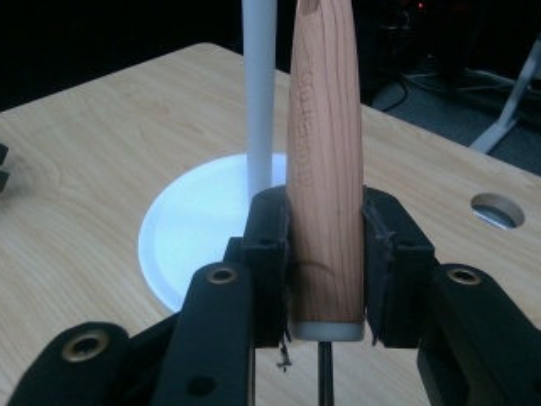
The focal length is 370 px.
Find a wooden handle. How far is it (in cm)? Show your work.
Location: (323, 183)
Endpoints: (288, 170), (362, 170)
Apparent size = 362 - 288 = 74 px
Actual size ≈ 2.0 cm
Distance from the camera = focal length * actual size / apparent size = 370 * 2.0 / 74 = 10.0 cm
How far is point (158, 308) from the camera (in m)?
0.277
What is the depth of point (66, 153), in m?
0.420
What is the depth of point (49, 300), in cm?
28.0
